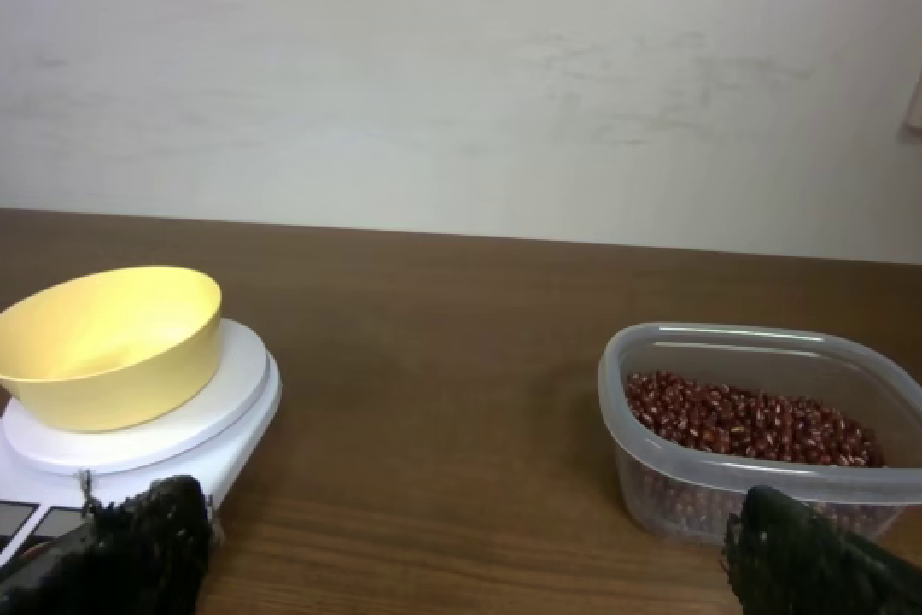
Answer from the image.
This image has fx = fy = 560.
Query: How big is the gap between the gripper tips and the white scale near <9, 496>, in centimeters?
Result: 30.4
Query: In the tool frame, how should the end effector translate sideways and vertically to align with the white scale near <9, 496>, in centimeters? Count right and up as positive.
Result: [-23.7, -13.1]
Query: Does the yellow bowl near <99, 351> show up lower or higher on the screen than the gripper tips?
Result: higher
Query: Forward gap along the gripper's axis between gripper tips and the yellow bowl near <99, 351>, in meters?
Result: 0.233
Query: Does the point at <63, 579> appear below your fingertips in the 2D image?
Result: yes
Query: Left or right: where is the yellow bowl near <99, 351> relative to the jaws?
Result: left
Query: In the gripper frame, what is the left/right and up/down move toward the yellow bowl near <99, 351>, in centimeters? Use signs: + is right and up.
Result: [-24.1, -10.0]
